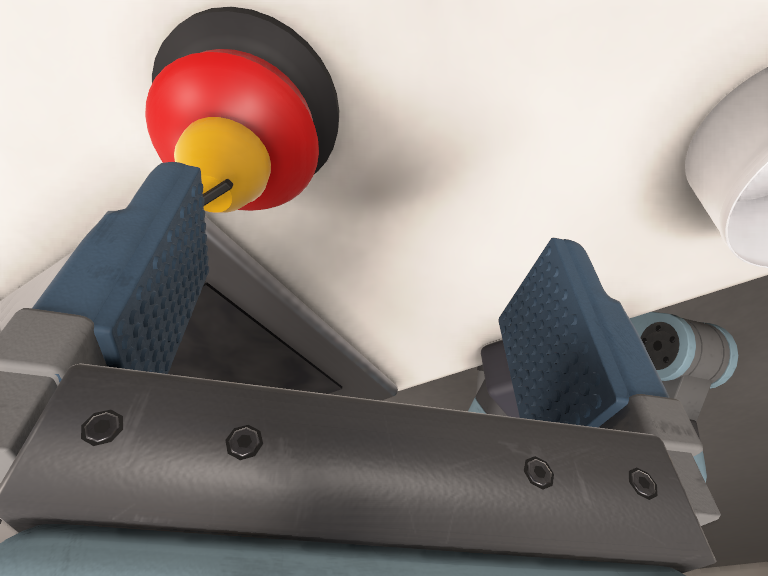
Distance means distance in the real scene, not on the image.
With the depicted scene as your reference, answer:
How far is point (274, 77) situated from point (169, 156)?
0.071 m

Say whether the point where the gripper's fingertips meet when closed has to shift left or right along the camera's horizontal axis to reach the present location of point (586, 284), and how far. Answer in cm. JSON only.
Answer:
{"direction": "right", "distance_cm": 5.5}

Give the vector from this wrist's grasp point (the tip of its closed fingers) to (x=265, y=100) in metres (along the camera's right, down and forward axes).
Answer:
(-0.053, -0.079, 0.078)

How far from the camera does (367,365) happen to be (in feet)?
1.429

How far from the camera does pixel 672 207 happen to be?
0.310m

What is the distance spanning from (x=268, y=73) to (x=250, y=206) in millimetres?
75

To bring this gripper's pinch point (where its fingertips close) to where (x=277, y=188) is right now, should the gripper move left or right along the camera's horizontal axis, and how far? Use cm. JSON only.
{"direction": "left", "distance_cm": 5.5}

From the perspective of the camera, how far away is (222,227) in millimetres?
325

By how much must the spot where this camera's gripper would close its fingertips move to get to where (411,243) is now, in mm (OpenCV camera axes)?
(24, -24, 204)

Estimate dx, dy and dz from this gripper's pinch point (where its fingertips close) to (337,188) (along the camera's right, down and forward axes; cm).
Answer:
(-2.8, -5.8, 16.9)

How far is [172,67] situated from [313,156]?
75 mm

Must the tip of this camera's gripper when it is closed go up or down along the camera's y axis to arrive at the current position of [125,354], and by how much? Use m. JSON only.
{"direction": "down", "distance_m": 0.022}

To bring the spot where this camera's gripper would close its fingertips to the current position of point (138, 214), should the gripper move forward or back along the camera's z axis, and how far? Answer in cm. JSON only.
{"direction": "back", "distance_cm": 3.8}

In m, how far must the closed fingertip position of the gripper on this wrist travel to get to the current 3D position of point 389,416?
0.070

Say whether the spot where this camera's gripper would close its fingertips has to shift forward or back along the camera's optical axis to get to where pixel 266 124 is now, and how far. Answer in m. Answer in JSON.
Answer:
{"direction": "forward", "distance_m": 0.083}

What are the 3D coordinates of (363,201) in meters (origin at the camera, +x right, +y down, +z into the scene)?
(-0.014, -0.060, 0.308)

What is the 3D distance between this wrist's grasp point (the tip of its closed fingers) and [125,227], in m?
0.064

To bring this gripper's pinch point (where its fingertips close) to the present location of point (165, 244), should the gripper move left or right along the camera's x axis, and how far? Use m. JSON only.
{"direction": "left", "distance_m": 0.043}

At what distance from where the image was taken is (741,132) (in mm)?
234

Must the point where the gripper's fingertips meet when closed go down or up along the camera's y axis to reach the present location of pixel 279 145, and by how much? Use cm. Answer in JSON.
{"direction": "up", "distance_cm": 6.2}
